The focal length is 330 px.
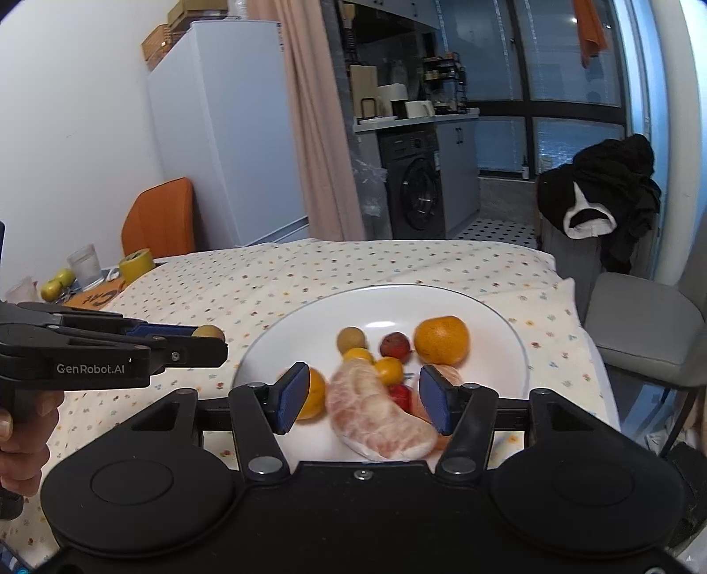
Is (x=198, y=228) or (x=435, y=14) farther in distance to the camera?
(x=435, y=14)

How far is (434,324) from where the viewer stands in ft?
0.774

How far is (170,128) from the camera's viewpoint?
1044 millimetres

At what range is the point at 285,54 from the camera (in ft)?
3.291

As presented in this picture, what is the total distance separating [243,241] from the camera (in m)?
1.091

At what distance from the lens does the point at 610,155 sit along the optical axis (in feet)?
2.506

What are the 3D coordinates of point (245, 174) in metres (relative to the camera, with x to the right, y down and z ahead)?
(-0.407, -0.408, 1.043)

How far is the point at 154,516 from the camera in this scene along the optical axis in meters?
0.036

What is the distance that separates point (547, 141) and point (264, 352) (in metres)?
2.659

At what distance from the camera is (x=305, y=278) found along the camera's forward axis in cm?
43.7

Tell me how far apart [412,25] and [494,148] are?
3.949ft

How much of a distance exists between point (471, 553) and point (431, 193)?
205.9 centimetres

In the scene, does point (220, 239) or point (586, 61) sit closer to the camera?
point (220, 239)

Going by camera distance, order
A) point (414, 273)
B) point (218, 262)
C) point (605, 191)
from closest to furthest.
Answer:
point (414, 273) → point (218, 262) → point (605, 191)

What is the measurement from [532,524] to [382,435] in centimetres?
14.9

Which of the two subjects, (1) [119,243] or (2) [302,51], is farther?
(1) [119,243]

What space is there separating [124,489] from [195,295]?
461mm

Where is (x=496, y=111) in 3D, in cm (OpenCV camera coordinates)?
(106.1, -145.3, 220.1)

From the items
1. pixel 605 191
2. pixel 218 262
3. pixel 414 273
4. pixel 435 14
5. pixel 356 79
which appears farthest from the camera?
pixel 435 14

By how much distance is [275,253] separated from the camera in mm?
530

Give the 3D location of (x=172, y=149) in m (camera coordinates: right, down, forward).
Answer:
(-0.778, -0.587, 1.094)

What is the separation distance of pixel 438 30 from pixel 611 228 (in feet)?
7.919

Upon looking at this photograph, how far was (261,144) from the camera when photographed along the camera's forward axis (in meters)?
1.056
